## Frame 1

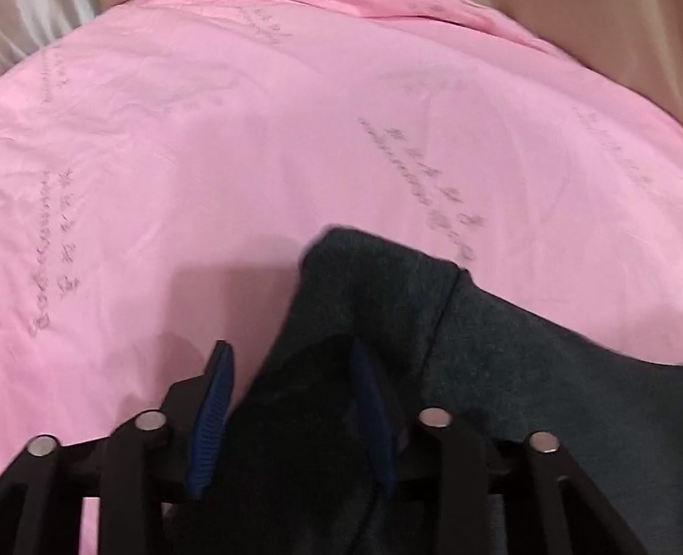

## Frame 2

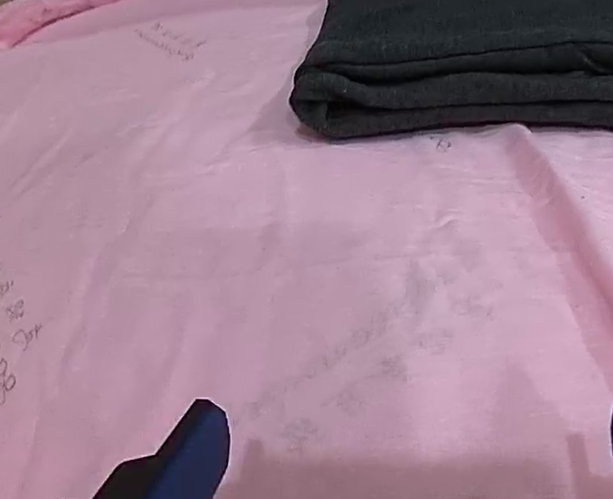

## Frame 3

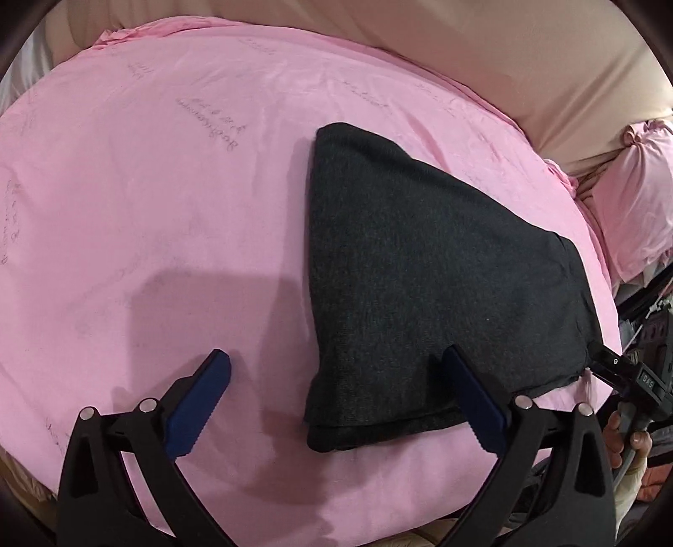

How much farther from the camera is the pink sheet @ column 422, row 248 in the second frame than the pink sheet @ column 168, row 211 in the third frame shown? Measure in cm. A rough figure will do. 11 cm
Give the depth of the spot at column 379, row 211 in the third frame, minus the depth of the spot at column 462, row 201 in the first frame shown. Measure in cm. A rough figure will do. -3 cm
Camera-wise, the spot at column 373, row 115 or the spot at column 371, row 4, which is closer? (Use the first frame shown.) the spot at column 373, row 115
